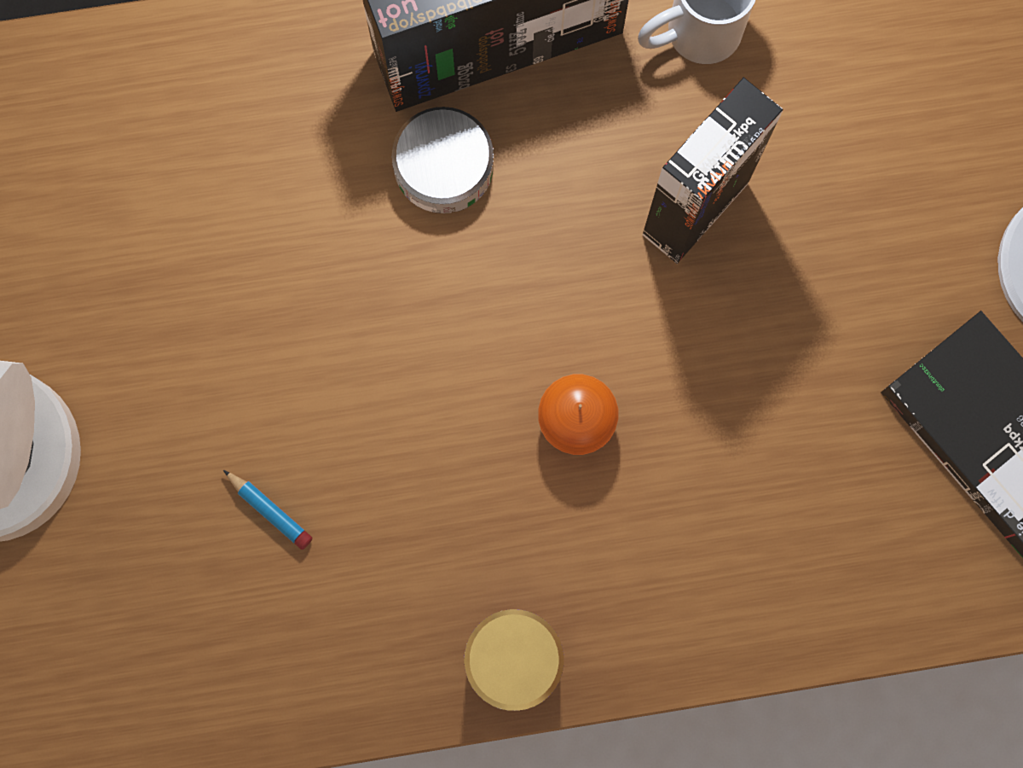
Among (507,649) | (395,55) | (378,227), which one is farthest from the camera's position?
(378,227)

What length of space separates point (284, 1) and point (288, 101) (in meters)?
0.093

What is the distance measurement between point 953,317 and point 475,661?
503mm

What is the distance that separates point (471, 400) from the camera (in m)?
1.324

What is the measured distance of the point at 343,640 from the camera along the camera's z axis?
4.222 feet

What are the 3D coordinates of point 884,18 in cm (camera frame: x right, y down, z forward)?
(32.5, -31.9, 138.9)

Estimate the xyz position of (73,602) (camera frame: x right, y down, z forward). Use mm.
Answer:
(-355, 177, 1292)

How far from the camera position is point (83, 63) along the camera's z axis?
1379mm

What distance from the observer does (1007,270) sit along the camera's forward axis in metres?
1.329

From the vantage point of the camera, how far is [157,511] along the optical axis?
130.6 centimetres

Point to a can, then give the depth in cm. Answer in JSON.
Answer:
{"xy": [514, 660], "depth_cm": 117.6}

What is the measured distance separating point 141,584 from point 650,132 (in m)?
0.571

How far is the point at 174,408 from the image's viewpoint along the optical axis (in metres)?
1.322

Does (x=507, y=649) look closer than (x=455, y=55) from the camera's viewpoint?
Yes

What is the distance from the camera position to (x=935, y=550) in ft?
4.271

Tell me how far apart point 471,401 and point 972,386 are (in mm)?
410

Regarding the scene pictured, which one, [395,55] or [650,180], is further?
[650,180]

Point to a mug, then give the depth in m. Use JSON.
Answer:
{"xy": [698, 30], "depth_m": 1.318}

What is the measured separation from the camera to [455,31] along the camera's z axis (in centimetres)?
125.2
